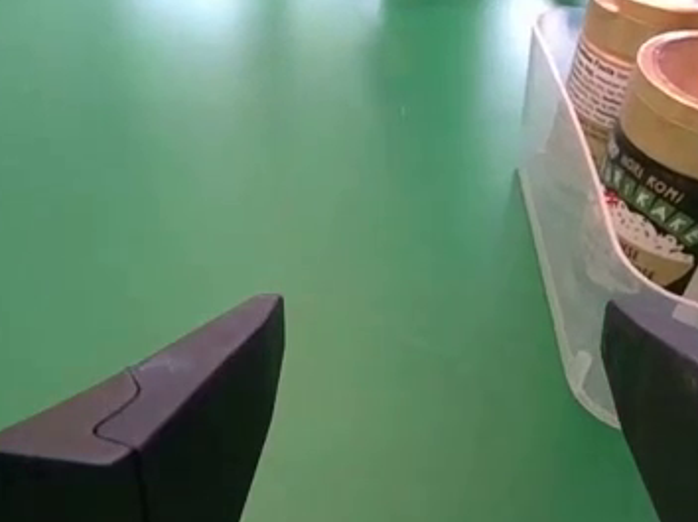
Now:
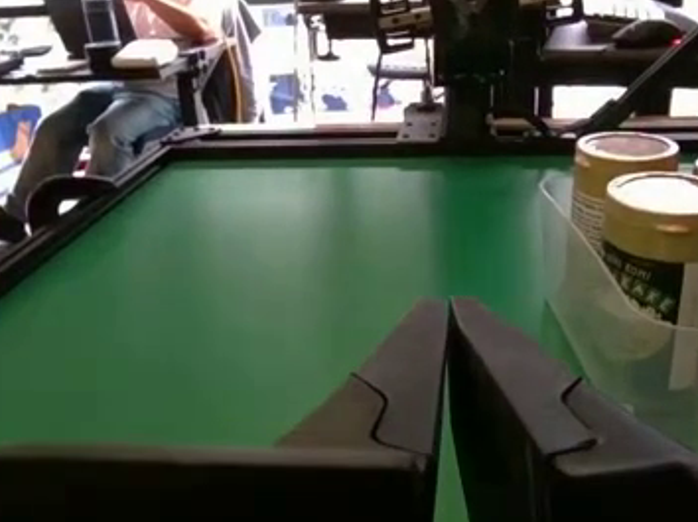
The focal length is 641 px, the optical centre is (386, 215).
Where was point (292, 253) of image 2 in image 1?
[168, 80]
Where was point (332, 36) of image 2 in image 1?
out of view
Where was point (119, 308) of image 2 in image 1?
out of view
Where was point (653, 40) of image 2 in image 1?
out of view
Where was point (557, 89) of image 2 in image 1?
out of view
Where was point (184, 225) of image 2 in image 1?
[28, 27]
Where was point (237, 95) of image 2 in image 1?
out of view
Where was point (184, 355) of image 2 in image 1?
out of view
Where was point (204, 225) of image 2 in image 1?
[55, 29]
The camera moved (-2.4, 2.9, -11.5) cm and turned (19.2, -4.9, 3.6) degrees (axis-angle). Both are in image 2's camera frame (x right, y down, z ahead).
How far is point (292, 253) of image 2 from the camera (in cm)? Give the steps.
Same point in image 1: (168, 80)
Lens distortion: small
With the camera's turn undone = (168, 80) rotated by (-19.2, 4.9, -3.6) degrees = (229, 310)
Disparity in x = 229 − 292 = -63 px
Pixels from centre = 229 − 386 = -157 px
Depth = (focal length × move right − pixels from centre × move ahead) ÷ disparity = (641 × (-2.4) − (-157) × (-11.5)) ÷ (-63) = (-1538.4 − 1805.5) ÷ (-63) = -3343.9 ÷ (-63) = 53.1 cm
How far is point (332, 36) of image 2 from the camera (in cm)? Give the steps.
Same point in image 1: out of view, so can't triangulate
Depth by eye ≈ 113.6 cm
